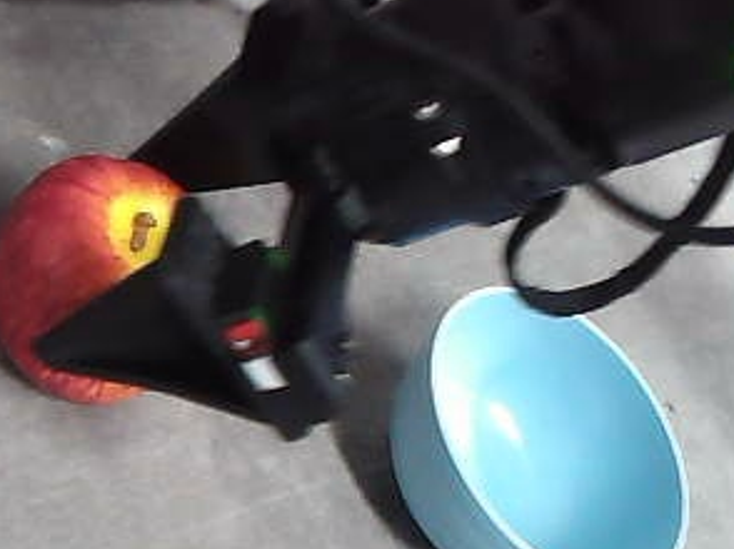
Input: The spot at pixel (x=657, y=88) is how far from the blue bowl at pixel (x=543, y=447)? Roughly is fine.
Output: 0.24 metres.
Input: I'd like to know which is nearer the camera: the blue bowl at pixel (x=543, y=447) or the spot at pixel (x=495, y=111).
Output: The spot at pixel (x=495, y=111).
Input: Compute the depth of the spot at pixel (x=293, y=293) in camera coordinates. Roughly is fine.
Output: 0.31 metres.
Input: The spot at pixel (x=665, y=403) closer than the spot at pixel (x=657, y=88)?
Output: No.
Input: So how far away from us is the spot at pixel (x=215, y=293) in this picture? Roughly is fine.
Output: 0.31 metres.
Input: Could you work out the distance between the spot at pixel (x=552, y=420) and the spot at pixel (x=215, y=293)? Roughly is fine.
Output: 0.21 metres.
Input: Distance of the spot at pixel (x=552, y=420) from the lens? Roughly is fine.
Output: 0.48 metres.
